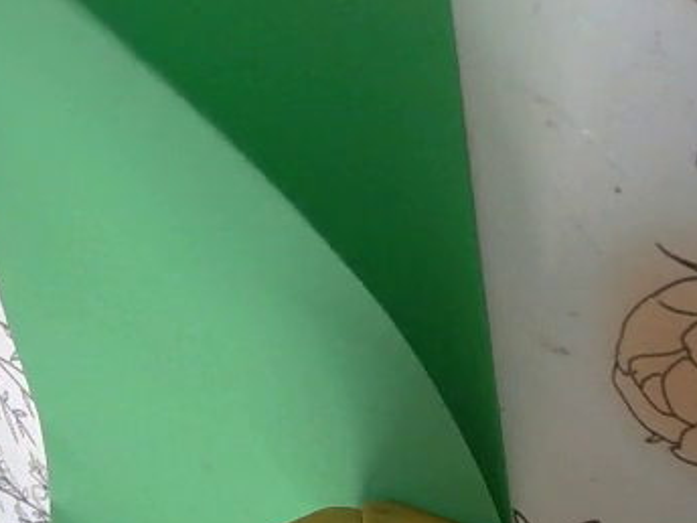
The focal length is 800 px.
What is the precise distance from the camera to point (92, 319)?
11.8 cm

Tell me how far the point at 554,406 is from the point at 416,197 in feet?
0.073

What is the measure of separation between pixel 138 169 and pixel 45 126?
2.0cm

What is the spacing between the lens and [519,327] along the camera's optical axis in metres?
0.070

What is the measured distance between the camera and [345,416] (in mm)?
88

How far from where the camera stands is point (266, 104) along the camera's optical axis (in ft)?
0.255

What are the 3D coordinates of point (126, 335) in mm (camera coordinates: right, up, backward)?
(-31, -10, -113)

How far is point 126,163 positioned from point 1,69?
0.027 meters

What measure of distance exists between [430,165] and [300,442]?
1.66 inches

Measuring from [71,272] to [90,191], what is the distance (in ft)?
0.058

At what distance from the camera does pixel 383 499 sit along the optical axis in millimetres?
89

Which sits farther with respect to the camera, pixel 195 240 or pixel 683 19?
pixel 195 240

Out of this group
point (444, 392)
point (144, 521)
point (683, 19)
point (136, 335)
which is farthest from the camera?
point (144, 521)

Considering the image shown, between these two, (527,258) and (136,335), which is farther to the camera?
(136,335)

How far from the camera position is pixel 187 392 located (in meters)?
0.108

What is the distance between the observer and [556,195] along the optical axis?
63 mm

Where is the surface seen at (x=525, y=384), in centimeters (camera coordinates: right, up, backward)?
(1.6, -1.1, -7.2)

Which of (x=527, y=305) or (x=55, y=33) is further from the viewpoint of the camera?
(x=55, y=33)

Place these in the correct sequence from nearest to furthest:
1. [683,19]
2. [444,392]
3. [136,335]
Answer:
[683,19] → [444,392] → [136,335]

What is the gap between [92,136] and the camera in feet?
0.328

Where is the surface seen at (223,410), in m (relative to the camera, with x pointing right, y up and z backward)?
(-0.016, -0.019, -0.104)

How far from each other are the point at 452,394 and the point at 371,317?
0.43 inches

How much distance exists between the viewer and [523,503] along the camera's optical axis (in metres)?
0.077
